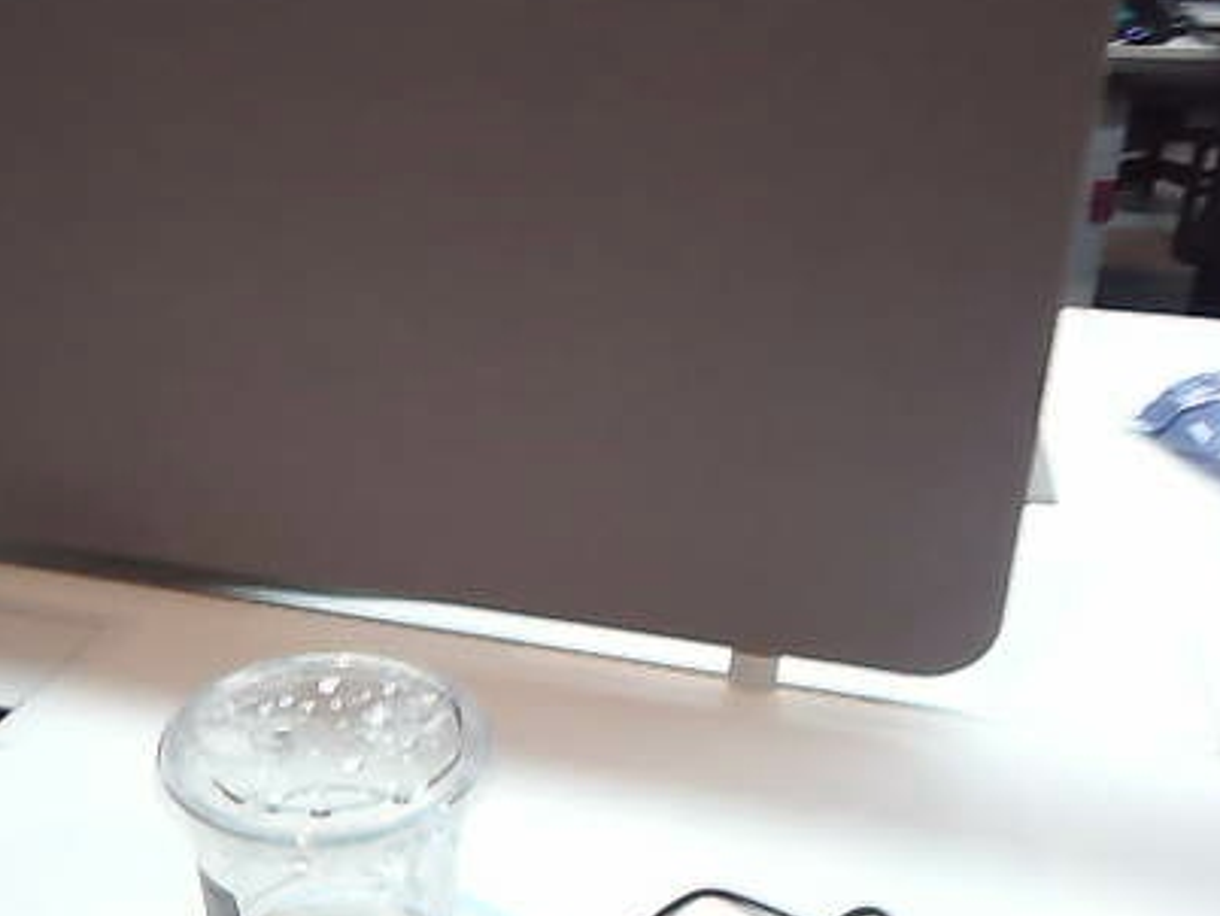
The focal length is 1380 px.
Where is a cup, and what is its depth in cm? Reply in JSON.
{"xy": [323, 771], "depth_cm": 38.4}
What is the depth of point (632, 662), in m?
0.673
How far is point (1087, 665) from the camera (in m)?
0.672
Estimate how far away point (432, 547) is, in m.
0.663
